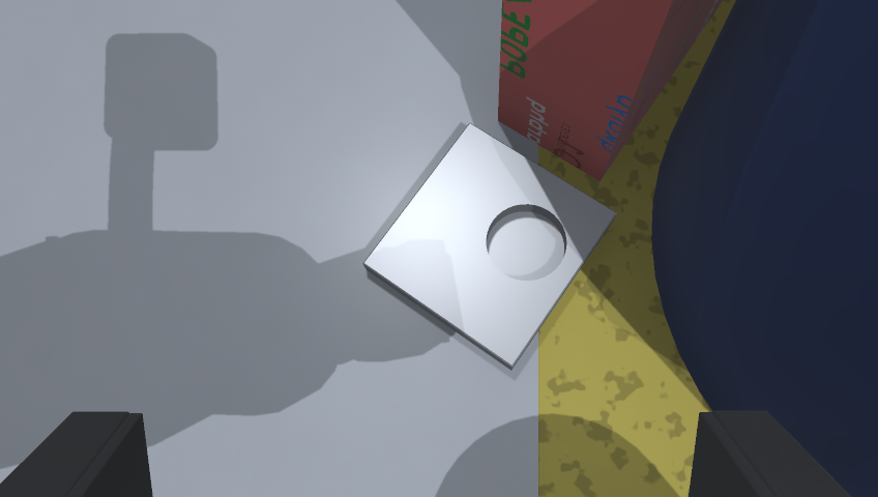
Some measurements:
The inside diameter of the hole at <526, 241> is 0.030 m.
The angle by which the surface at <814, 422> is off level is 89 degrees.
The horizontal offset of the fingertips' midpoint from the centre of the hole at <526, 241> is 0.086 m.
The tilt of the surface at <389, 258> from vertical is 90 degrees.
